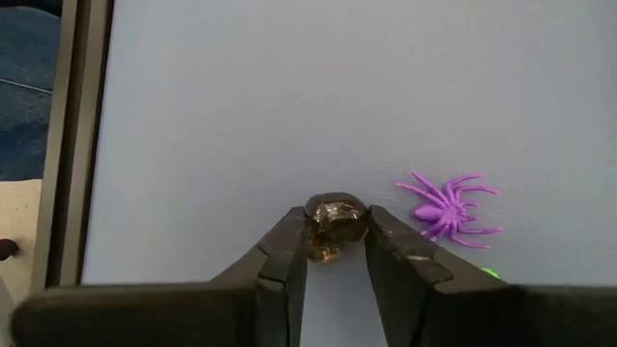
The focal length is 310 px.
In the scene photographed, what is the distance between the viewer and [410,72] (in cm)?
10.8

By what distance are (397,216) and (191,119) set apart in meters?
0.083

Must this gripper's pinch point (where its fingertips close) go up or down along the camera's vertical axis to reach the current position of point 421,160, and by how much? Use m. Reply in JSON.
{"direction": "up", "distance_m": 0.023}

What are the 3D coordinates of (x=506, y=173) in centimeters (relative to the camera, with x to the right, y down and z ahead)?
(6.6, 0.0, 10.2)

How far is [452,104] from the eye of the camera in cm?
10.6

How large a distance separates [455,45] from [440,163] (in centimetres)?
4.1

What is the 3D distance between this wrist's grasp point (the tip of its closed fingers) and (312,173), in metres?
0.021

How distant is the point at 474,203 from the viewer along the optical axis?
0.338 ft

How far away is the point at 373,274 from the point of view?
9.7 centimetres

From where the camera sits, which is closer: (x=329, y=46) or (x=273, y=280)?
(x=273, y=280)

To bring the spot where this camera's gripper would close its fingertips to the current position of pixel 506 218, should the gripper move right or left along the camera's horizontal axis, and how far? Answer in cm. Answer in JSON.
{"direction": "right", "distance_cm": 5.5}

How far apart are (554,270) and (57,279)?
7.10 inches

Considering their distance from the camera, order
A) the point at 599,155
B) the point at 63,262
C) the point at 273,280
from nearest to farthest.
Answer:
1. the point at 273,280
2. the point at 599,155
3. the point at 63,262

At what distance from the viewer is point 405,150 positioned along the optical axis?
0.107 meters

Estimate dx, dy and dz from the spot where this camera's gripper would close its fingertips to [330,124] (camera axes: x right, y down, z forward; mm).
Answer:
(-2, -36, 2)

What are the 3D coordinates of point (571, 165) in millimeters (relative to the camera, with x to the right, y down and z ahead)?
(85, -3, 100)

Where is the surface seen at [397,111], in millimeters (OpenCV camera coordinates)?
(32, -22, 108)

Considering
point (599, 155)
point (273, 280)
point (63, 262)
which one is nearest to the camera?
point (273, 280)

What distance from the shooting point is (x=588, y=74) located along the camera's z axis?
0.100 m

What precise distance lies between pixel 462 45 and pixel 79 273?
165 millimetres

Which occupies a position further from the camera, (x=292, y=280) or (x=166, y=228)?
(x=166, y=228)

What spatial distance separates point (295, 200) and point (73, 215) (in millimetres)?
89

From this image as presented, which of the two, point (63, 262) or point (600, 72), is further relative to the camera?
point (63, 262)

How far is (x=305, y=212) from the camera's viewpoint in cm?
10.0

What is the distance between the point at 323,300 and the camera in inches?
4.26

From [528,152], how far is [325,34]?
80 millimetres

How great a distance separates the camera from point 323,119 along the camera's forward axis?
0.366 ft
